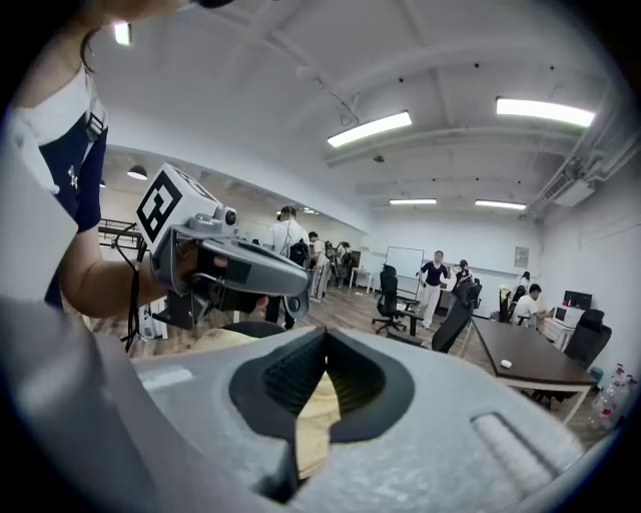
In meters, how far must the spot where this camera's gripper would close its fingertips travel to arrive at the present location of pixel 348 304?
3.955

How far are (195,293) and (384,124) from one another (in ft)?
7.770

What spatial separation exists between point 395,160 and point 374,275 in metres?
3.810

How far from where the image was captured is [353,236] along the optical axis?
5.750 m

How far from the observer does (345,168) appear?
3.958 m

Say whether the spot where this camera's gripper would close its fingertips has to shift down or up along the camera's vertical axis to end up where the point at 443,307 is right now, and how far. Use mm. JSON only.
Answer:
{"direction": "down", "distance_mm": 1562}

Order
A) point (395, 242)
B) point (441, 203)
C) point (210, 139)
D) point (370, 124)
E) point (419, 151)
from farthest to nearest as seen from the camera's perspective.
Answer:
point (395, 242) > point (441, 203) > point (419, 151) > point (210, 139) > point (370, 124)

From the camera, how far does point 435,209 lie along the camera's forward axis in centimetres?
426.6

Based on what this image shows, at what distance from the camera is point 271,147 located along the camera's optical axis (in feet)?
9.099

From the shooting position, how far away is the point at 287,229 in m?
1.616

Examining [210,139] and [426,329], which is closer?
[210,139]

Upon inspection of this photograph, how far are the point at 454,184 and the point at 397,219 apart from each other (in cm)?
228.2

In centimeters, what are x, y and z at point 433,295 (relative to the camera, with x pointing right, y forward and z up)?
(239.8, 281.6, -89.6)

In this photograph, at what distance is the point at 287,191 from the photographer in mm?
3362

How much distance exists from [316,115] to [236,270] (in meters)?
3.407

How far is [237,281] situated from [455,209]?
231.04 inches

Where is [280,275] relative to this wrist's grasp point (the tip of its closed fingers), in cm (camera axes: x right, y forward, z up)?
(-2.8, 1.7, 3.5)

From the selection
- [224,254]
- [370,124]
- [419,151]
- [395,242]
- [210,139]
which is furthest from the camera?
[395,242]

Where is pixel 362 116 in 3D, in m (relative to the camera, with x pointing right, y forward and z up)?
(0.721, 2.178, 2.521)

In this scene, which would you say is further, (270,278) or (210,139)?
(210,139)

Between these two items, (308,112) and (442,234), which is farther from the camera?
(442,234)

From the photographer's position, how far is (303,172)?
3.521 meters

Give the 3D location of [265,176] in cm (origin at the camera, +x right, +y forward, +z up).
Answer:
(-120.7, 291.0, 163.7)

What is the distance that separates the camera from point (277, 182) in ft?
10.286

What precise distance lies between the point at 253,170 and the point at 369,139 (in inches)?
98.63

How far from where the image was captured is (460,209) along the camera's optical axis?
372.2cm

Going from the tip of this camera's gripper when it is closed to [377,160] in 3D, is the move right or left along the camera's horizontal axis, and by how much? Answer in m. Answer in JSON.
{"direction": "right", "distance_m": 0.988}
